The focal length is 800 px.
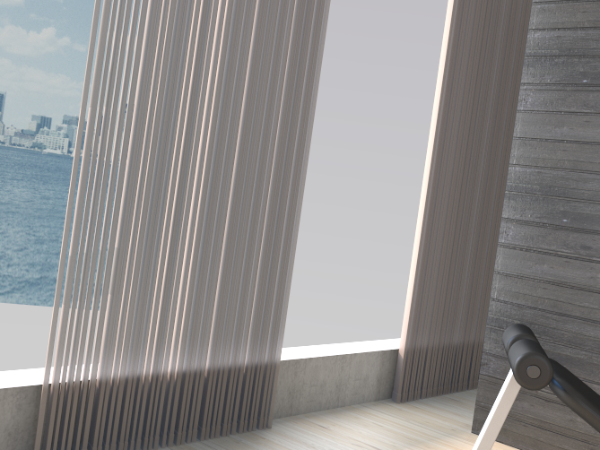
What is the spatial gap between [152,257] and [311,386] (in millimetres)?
1222

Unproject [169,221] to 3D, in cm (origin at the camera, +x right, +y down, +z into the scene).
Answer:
(-46, -1, 284)

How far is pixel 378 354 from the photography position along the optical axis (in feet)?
13.2

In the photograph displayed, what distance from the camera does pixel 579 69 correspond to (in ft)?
11.4

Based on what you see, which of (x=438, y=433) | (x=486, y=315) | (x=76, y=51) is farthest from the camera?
(x=76, y=51)

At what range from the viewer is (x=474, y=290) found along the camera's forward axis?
178 inches

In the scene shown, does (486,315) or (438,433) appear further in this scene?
(486,315)

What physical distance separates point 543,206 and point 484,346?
706mm

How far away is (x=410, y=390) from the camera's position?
164 inches

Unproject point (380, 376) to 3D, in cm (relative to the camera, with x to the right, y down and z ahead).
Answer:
(41, 77, 408)

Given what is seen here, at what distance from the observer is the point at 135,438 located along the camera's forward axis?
289cm

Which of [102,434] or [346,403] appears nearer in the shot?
[102,434]

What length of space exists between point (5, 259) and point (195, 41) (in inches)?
1178

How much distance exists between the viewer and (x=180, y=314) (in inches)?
116

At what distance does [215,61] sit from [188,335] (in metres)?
1.03

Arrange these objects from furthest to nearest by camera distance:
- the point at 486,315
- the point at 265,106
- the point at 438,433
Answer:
the point at 486,315
the point at 438,433
the point at 265,106

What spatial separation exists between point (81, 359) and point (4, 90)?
98.2 feet

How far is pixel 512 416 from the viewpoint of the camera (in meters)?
3.61

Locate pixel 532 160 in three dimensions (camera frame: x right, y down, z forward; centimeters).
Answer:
(106, -29, 361)

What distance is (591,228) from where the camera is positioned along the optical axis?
341 centimetres

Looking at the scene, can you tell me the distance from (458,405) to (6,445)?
244cm

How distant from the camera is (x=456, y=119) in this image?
4.16m

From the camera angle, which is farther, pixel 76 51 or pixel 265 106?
pixel 76 51
